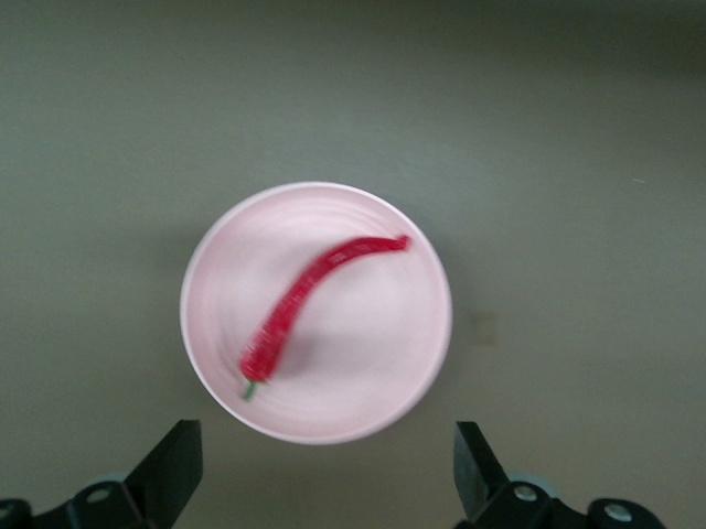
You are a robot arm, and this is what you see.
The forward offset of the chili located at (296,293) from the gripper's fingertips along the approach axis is 6.6 in.
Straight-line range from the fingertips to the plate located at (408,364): 7.2 in.
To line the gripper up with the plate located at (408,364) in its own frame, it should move 2.0 in right and 1.1 in down.
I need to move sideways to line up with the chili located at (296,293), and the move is 1.4 in left.
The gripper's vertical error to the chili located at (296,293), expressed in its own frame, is 1.1 in up.
